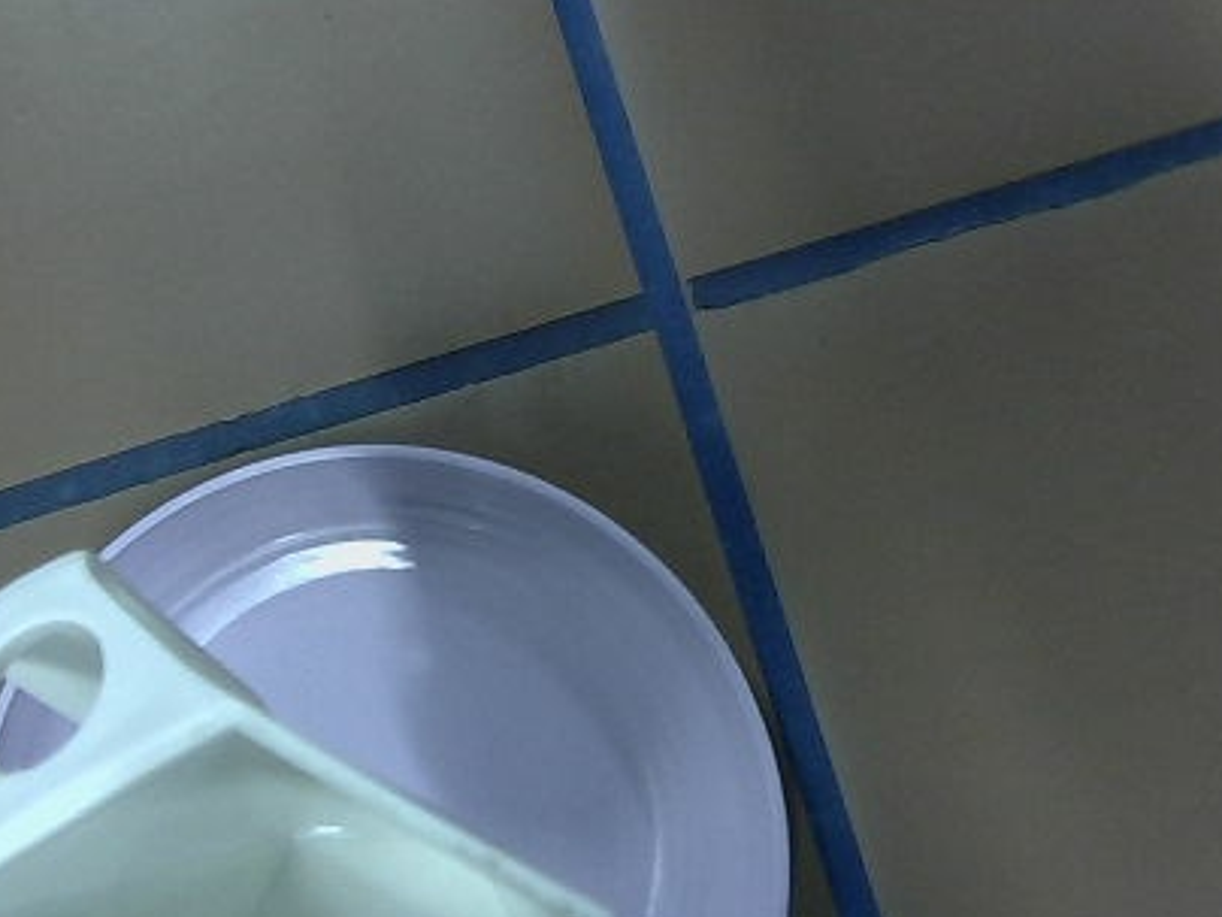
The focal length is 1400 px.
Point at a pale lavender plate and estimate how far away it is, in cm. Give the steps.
Position in the image: (428, 606)
Opposite edges: (255, 463), (787, 898)
Size in the image = sqrt((787 - 255)**2 + (898 - 463)**2) = 687 px
Real size ~ 16.5 cm
Depth = focal length * real size / size in the image = 1400 * 16.5 / 687 = 33.6 cm
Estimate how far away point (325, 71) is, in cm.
37.3
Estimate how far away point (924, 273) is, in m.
0.361
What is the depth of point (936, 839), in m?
0.353
